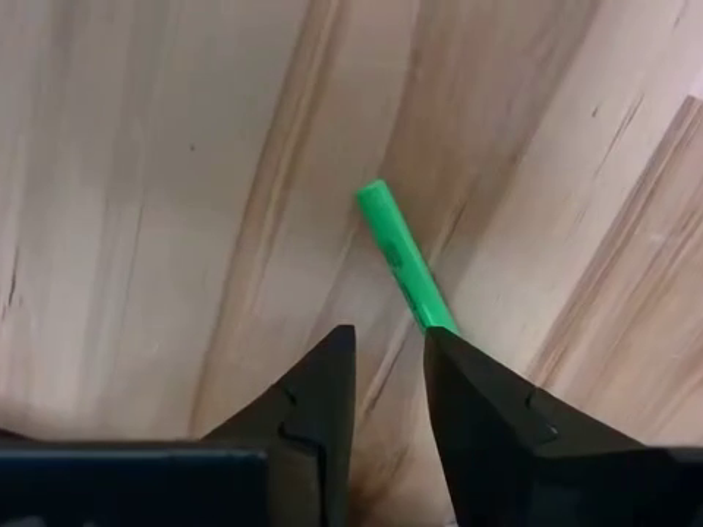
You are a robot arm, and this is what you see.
Q: How far must the fingertips go to be at the green pen @ (404, 256)?
A) 0.060 metres B) 0.035 metres C) 0.103 metres D) 0.179 metres
A: B)
